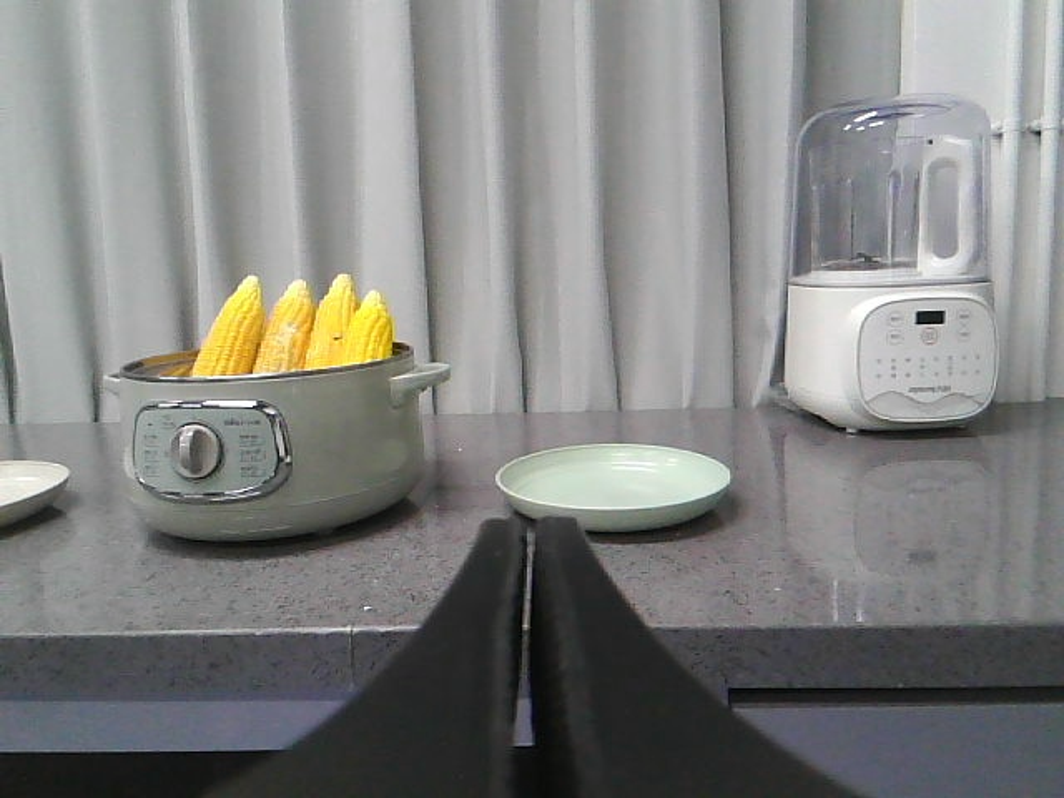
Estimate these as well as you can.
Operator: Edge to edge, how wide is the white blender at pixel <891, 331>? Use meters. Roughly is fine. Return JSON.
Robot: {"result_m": 0.22}
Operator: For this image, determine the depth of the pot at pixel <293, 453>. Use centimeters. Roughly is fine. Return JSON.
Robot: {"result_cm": 61}
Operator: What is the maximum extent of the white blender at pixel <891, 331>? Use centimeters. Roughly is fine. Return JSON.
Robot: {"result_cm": 35}
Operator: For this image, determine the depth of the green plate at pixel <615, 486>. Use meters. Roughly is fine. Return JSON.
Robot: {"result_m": 0.74}
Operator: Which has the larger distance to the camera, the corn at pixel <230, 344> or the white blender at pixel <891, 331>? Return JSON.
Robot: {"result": "white blender"}
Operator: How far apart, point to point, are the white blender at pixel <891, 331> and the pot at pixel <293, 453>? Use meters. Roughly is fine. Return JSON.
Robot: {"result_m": 0.62}
